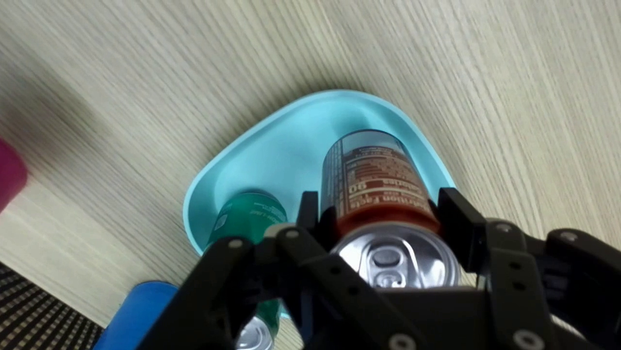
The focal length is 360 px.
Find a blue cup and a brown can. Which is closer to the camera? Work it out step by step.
Blue cup: at (152, 294), depth ≈ 30.5 cm
Brown can: at (374, 190), depth ≈ 15.1 cm
Compare the depths: 15.1 < 30.5
Answer: brown can
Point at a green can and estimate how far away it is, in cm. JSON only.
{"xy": [253, 210], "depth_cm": 25.7}
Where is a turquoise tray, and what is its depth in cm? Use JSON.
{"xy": [270, 162], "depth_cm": 26.4}
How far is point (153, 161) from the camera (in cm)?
26.3
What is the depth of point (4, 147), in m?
0.242
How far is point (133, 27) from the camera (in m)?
0.217
